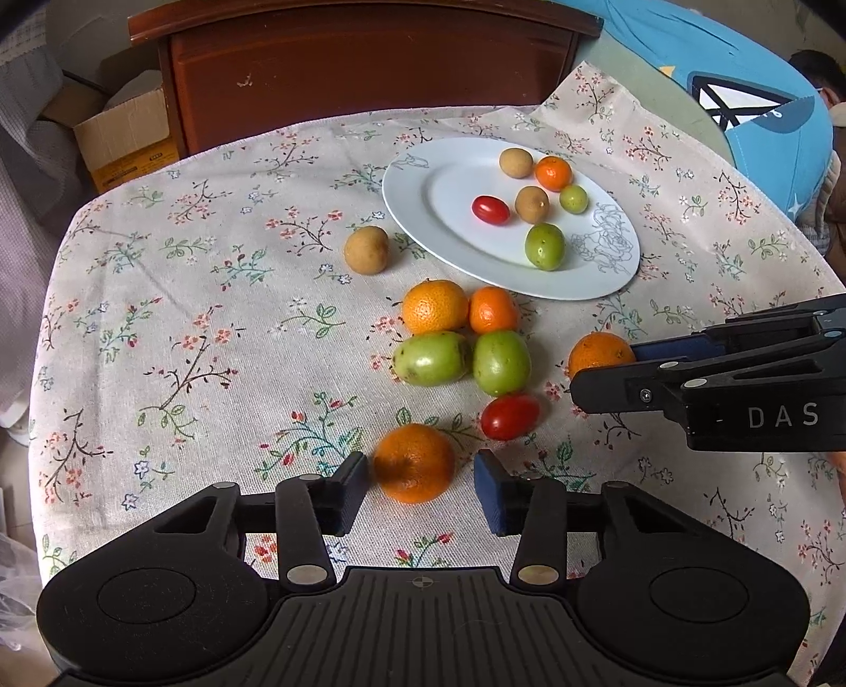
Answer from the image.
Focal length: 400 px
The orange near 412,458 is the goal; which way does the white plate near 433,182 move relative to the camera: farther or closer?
Closer.

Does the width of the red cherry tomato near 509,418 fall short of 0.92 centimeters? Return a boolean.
False

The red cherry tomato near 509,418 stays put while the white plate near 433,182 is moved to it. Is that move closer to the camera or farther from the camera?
Closer.

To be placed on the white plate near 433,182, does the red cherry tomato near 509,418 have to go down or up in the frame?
Up.

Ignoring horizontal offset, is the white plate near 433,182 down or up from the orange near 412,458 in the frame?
Up.

